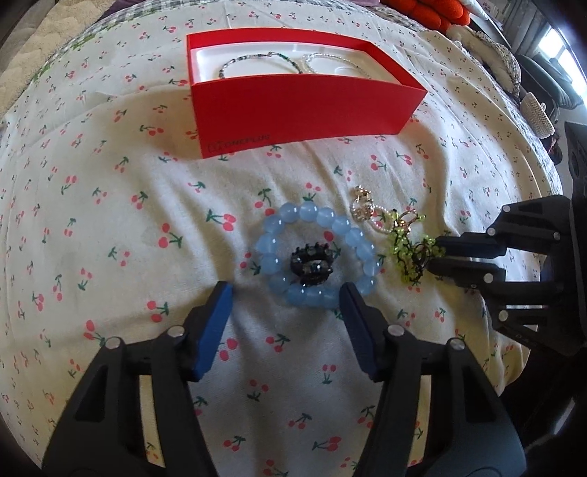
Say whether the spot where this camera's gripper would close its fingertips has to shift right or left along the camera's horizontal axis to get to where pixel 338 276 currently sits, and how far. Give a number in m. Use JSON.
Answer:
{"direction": "right", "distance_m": 0.032}

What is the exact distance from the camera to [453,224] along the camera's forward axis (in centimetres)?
14.9

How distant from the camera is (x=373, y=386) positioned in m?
0.100

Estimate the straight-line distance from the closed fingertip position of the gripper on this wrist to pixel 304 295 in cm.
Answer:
1.8

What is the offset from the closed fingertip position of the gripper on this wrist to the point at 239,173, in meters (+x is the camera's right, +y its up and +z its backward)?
(-0.027, 0.071, -0.005)

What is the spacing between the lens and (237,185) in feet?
0.433

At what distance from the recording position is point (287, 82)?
0.337 ft

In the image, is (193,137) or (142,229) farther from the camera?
(193,137)

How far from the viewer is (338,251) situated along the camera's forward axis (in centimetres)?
13.0

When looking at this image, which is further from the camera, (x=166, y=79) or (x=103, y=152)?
(x=166, y=79)

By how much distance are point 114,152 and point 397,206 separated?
8.10 inches

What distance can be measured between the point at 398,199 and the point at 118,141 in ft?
0.686

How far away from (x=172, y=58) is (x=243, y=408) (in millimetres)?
293

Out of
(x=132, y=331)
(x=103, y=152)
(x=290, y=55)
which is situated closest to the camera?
(x=132, y=331)

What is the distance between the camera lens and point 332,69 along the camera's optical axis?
150 mm

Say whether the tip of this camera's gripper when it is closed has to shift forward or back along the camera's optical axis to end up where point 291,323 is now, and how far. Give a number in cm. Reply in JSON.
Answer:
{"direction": "back", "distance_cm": 2.0}

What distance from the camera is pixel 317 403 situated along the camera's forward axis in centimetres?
9.3

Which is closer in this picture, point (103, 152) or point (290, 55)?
point (103, 152)

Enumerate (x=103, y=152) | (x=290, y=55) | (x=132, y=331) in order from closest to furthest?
(x=132, y=331)
(x=103, y=152)
(x=290, y=55)

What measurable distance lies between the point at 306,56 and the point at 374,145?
9.7 centimetres

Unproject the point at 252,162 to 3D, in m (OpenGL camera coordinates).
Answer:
(-0.020, 0.045, -0.140)

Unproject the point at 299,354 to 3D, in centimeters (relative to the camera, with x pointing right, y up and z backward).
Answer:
(0.8, -6.3, -10.4)

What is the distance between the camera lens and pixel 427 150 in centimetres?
17.2

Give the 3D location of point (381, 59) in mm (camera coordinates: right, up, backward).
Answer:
(96, 168, -158)

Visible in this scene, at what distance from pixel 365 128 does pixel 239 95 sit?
10.9 centimetres

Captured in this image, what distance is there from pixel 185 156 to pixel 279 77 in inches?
3.03

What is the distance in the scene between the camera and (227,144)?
0.132 m
